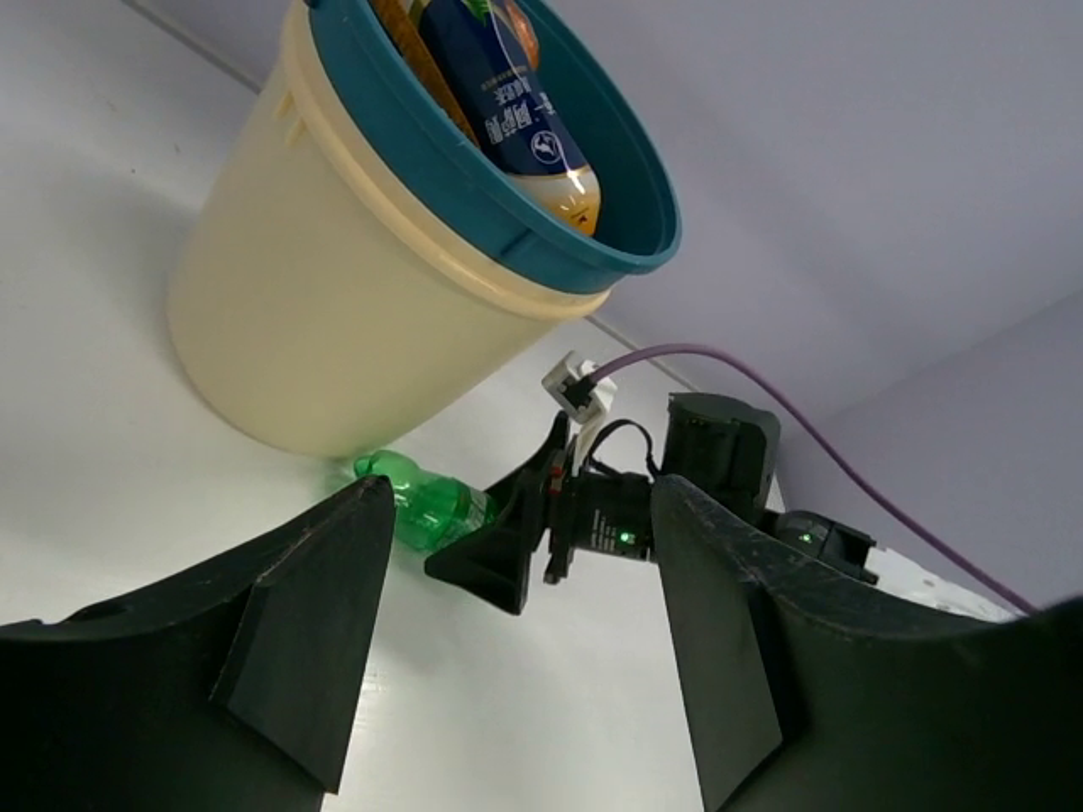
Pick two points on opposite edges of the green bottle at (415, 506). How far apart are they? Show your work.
Real size ≈ 5.2 cm
Edge pixels: (399, 540), (432, 474)
Apparent size = √((432 − 399)² + (540 − 474)²) = 74 px
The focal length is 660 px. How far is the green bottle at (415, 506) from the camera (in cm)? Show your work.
Distance = focal length × real size ÷ apparent size = 660 × 5.2 ÷ 74 = 46.4 cm
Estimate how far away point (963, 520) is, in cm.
88.8
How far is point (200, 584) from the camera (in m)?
0.085
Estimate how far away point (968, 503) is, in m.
0.891
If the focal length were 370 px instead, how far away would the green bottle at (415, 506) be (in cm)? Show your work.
Distance = focal length × real size ÷ apparent size = 370 × 5.2 ÷ 74 = 26.0 cm
